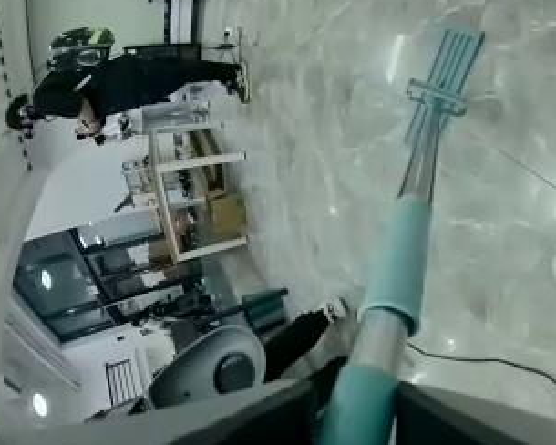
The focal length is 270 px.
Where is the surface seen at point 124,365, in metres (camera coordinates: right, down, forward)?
(-4.074, 3.471, 6.444)

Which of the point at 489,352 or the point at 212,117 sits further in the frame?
the point at 212,117

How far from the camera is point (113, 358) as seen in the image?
6.46m

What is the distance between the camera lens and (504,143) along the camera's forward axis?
44.9cm

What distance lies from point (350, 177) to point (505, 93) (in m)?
0.62

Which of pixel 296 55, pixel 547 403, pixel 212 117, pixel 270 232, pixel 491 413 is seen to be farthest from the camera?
pixel 212 117

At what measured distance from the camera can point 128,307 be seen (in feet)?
22.18

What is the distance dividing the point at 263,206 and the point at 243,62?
1.09 m

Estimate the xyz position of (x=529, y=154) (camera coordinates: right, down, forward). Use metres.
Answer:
(0.489, -0.154, 0.399)

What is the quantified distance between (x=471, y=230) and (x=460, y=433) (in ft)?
2.19

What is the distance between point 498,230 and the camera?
493 millimetres

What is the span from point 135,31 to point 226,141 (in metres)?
2.39

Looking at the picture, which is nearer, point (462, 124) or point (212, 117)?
point (462, 124)

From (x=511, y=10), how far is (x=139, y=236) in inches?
260.87

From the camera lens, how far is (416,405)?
0.230ft

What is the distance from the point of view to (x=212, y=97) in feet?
10.66

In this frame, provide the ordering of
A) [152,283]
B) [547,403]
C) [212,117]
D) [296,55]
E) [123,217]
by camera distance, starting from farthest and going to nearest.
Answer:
[152,283] > [123,217] > [212,117] > [296,55] > [547,403]

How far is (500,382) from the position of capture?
51.0cm

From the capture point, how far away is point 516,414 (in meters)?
0.05

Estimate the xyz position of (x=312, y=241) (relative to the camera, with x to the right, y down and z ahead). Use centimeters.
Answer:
(17.7, 9.9, 143.5)

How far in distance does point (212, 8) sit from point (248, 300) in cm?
308.6

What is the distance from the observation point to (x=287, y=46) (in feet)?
4.26

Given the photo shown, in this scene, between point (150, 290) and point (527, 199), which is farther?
point (150, 290)
